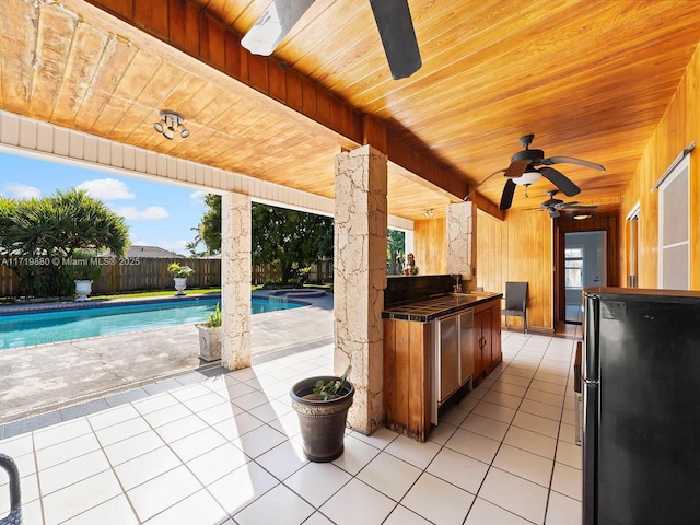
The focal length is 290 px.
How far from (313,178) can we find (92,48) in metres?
2.66

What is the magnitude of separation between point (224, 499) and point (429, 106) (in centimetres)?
305

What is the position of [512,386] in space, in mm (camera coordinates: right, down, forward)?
(1896, 1449, 3418)

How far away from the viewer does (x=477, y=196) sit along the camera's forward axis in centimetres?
495

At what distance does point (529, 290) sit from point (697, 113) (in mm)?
5208

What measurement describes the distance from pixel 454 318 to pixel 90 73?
10.6ft

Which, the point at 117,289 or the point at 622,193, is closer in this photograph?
the point at 622,193

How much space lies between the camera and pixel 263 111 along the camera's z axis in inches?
90.0

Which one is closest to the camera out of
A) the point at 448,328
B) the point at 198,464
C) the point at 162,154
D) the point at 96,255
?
the point at 198,464

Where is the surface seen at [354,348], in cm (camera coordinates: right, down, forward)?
(4, 73, 250)

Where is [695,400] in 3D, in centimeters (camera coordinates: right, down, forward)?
(117, 47, 99)

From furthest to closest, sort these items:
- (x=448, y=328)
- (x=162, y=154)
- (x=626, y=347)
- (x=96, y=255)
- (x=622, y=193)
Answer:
(x=96, y=255) → (x=622, y=193) → (x=162, y=154) → (x=448, y=328) → (x=626, y=347)

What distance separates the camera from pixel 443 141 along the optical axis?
2990 mm

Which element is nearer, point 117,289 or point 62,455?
point 62,455

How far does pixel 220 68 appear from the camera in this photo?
1.53 meters

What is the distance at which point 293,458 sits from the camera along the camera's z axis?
2133 mm

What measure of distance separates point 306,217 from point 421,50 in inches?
503

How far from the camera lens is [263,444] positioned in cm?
230

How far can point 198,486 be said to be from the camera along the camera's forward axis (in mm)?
1875

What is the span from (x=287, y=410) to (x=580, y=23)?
11.4 ft

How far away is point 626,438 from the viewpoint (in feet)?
3.60

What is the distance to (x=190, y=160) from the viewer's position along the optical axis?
10.9 ft

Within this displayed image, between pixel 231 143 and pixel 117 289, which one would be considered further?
pixel 117 289
